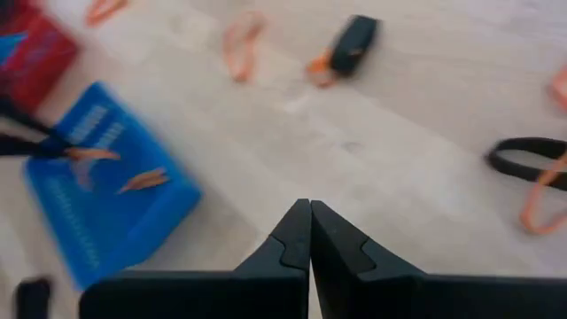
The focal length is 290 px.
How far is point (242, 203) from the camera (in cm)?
24.9
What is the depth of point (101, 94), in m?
0.271
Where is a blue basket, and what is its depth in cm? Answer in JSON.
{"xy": [111, 227], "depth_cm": 27.9}
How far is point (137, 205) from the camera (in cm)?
28.4
